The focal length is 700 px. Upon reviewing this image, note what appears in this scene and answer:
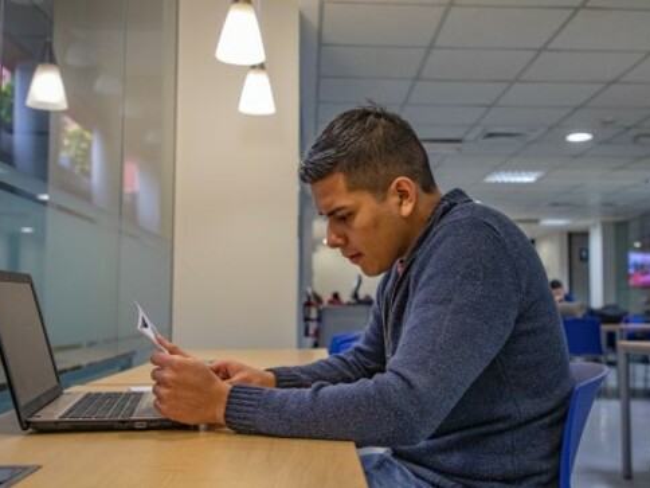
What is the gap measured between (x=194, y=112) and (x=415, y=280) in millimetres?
2737

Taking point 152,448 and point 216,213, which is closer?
point 152,448

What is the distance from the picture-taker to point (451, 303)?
40.3 inches

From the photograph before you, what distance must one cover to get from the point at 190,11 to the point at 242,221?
3.76 ft

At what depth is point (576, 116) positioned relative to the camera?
5897 millimetres

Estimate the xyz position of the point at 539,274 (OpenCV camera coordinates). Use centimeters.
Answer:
(35, 5, 114)

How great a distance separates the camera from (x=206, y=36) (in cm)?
372

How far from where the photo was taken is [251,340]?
362 centimetres

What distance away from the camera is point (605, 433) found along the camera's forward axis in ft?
16.7

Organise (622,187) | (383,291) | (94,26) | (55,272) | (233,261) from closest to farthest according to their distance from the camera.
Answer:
(383,291), (55,272), (94,26), (233,261), (622,187)

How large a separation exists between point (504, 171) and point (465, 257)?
7.91m

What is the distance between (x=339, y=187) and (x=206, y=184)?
8.23 ft

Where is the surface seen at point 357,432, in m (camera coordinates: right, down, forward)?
(0.05, 0.27, 0.99)

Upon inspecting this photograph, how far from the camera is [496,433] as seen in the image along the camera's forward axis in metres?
1.14

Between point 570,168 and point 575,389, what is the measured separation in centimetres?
776

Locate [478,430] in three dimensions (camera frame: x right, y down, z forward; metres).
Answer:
(0.25, 0.31, 1.14)

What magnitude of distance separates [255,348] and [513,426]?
249 cm

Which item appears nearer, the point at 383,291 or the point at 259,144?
the point at 383,291

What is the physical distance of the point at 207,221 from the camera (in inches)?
144

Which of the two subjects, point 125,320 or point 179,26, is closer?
point 125,320

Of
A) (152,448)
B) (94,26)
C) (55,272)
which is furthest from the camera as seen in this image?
(94,26)

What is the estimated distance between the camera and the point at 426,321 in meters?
1.02

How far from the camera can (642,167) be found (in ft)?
27.0
